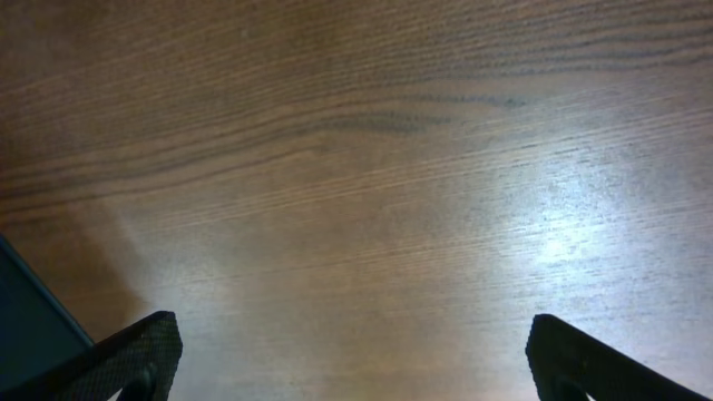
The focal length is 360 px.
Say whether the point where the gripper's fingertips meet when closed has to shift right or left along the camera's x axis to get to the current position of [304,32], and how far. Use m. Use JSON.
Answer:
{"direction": "left", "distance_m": 0.021}

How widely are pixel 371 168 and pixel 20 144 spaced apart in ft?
0.648

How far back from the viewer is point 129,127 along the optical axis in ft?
0.625

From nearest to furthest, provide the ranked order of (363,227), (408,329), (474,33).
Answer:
(474,33) → (363,227) → (408,329)

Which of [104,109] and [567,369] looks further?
[104,109]

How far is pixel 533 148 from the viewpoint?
0.178 meters

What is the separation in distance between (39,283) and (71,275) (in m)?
0.029

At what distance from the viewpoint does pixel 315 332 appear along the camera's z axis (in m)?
0.259

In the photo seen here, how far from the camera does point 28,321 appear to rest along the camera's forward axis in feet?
0.820

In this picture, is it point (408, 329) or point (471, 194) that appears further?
point (408, 329)

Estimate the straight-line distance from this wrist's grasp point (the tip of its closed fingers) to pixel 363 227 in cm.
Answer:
11.7

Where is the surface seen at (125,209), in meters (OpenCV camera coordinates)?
(-0.138, 0.007, 0.218)

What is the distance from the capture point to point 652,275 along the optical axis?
0.688ft

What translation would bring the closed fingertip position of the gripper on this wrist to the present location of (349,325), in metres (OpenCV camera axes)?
(-0.003, 0.054, 0.158)

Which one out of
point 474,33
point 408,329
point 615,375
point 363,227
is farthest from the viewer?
point 408,329

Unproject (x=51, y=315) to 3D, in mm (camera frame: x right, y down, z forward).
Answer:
(-224, 87, 266)

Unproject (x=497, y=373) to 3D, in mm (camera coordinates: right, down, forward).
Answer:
(106, 129, 265)

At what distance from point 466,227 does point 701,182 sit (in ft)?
0.379

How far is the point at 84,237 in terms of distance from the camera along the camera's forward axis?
23.2 cm

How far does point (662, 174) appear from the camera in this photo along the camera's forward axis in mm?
179

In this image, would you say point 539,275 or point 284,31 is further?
point 539,275

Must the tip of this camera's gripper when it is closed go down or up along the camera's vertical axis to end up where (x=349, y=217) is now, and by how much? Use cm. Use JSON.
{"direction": "up", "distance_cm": 2.4}

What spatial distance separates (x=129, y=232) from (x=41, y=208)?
55 millimetres

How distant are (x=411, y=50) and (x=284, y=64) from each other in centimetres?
5.8

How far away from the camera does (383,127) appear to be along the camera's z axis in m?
0.179

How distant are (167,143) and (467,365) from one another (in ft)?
0.814

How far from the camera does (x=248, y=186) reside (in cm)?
20.2
